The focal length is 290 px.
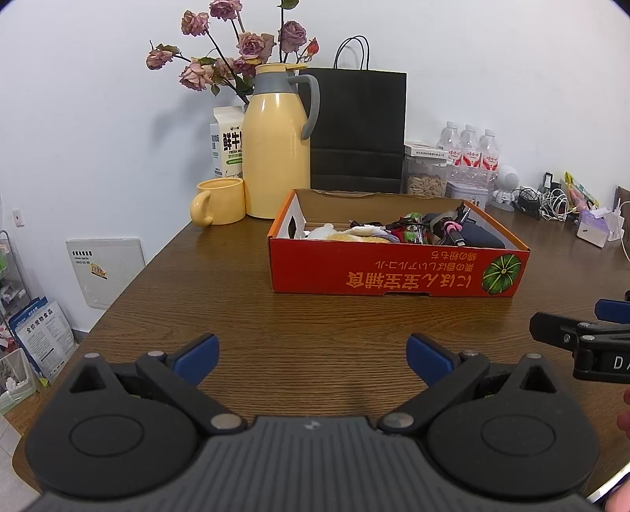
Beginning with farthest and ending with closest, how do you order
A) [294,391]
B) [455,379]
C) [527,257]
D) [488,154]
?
[488,154] > [527,257] > [294,391] > [455,379]

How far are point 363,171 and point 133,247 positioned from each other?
816mm

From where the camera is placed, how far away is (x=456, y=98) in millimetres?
669

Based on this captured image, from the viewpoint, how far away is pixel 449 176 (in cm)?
72.5

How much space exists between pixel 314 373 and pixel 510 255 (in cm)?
27.2

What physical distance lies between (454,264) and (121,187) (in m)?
0.991

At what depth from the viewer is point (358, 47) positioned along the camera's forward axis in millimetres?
622

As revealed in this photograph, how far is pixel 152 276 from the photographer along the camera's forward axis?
0.386m

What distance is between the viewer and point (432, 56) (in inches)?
24.25

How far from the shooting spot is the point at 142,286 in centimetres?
36.0

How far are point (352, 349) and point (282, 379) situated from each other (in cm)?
7.3

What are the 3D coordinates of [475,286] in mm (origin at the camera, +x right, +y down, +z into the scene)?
(204, 30, 331)

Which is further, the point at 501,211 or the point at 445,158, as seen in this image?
the point at 501,211

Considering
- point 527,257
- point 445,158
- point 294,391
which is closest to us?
point 294,391

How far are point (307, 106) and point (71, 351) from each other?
152.0cm

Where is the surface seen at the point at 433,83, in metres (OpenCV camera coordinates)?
(0.332, -0.499, 0.656)

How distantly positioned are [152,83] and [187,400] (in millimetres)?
945

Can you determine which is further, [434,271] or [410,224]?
[410,224]

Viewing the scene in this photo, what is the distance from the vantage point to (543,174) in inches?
29.20

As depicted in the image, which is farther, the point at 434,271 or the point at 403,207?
the point at 403,207

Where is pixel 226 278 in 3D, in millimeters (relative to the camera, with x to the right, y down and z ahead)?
(-117, 20, 383)

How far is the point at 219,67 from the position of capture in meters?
0.580

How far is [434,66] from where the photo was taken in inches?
24.85
